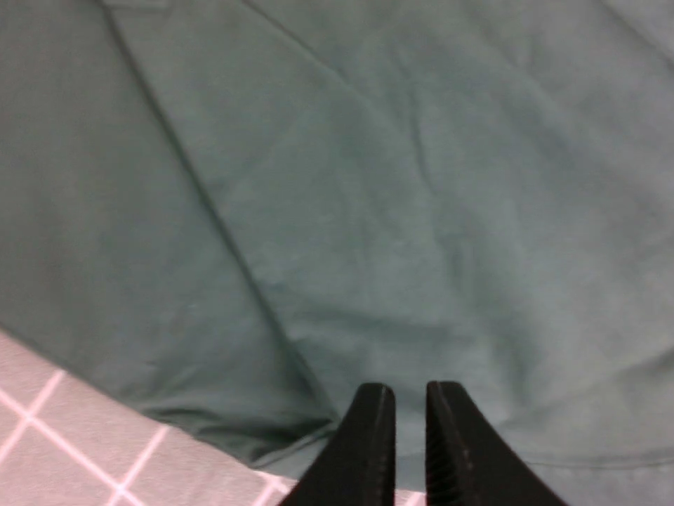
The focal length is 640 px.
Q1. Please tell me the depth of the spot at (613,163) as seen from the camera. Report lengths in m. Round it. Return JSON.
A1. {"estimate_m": 0.25}

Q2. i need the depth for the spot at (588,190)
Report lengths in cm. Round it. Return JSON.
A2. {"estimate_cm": 25}

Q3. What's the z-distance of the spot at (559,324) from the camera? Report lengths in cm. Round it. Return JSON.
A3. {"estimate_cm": 24}

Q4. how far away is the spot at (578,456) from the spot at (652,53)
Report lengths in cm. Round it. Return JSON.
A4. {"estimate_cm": 16}

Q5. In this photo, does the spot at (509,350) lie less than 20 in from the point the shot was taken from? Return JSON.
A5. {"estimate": true}

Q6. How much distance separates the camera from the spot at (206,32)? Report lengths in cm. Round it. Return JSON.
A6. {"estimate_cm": 28}

